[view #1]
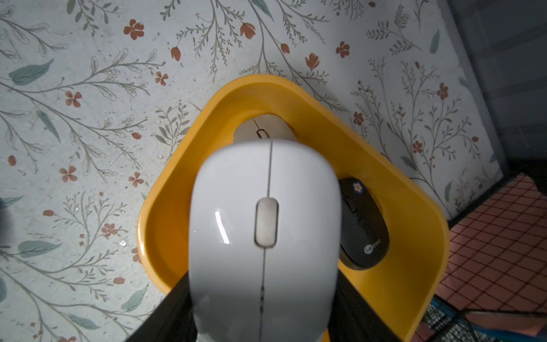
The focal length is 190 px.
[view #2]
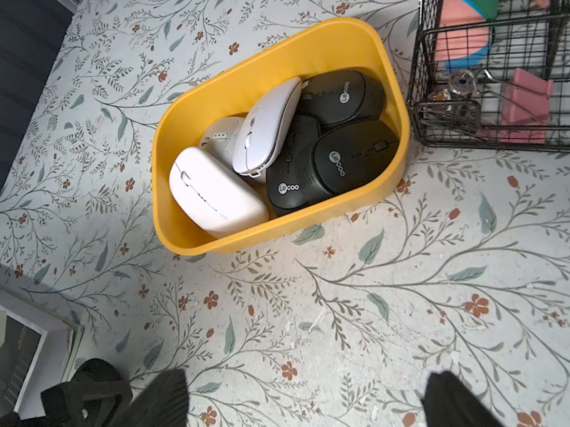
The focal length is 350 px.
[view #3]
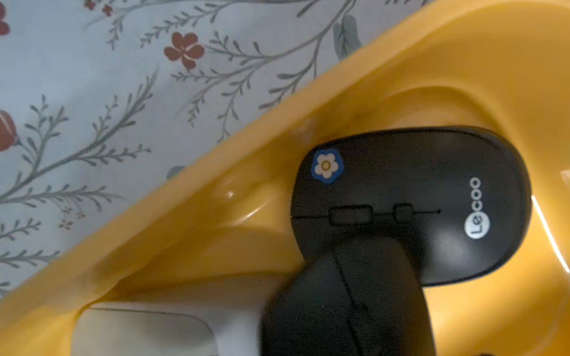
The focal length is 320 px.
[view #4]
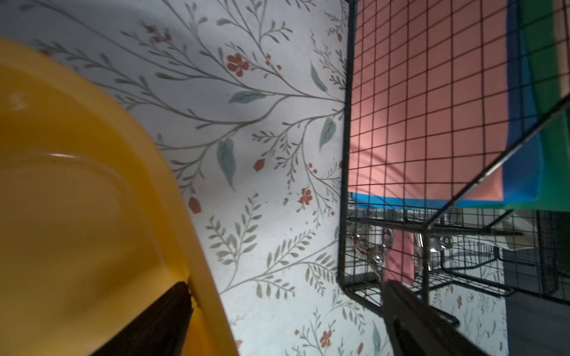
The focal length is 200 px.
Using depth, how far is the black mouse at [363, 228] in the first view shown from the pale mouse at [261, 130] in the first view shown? Approx. 13.7 cm.
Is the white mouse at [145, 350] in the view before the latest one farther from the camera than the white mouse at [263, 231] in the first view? Yes.
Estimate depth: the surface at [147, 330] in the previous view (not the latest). Approx. 11.6 cm.
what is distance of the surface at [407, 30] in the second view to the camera Approx. 34.7 cm.
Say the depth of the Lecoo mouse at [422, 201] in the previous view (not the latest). Approx. 10.2 cm.
